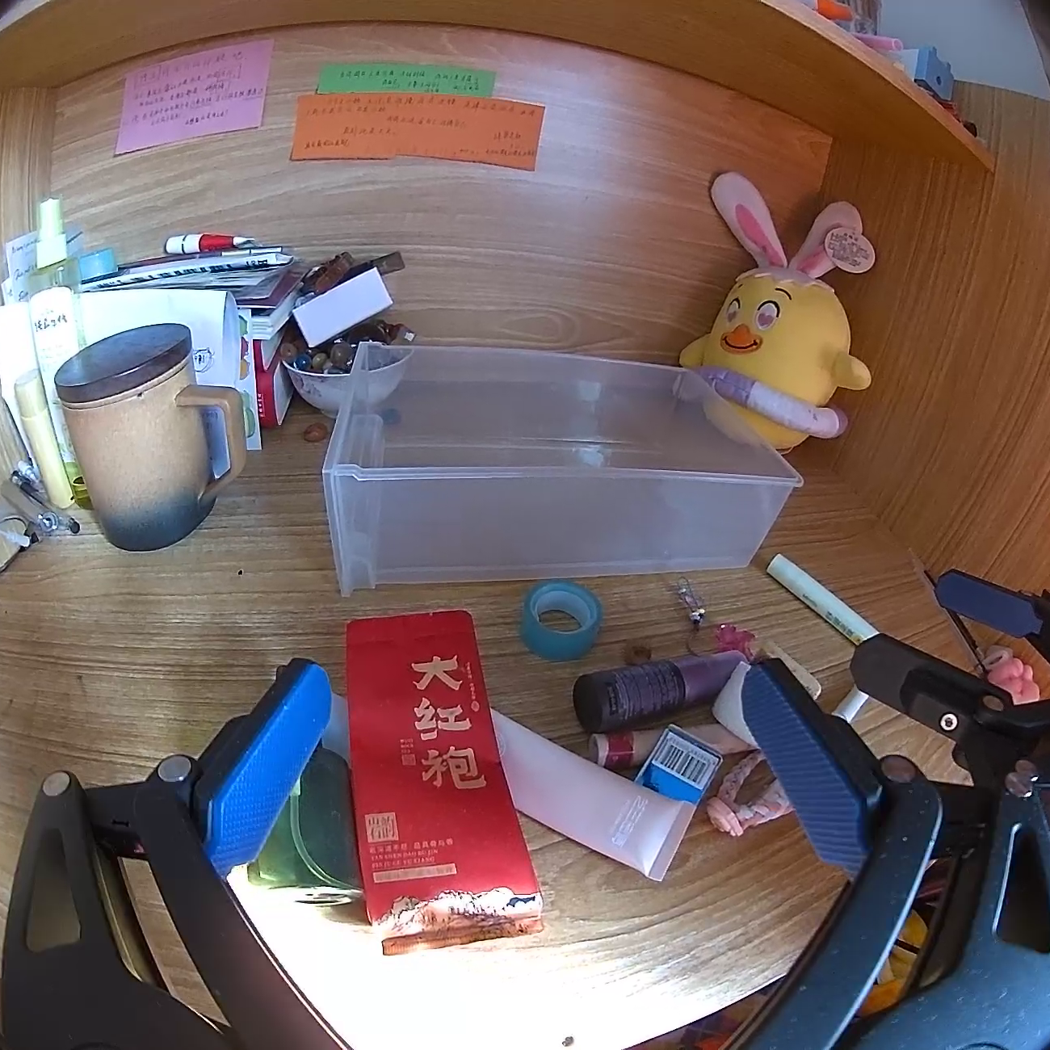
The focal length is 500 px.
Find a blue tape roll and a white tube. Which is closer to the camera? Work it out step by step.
Blue tape roll: pixel (557, 596), depth ≈ 24.7 cm
White tube: pixel (566, 792), depth ≈ 16.3 cm
Compare the depths: 16.3 < 24.7
Closer to the camera: white tube
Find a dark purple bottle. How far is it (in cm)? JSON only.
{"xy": [624, 698], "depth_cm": 18.9}
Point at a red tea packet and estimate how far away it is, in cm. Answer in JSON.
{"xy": [440, 840], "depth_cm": 13.3}
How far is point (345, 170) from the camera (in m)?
0.311
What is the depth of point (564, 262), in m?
0.413
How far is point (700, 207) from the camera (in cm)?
39.7
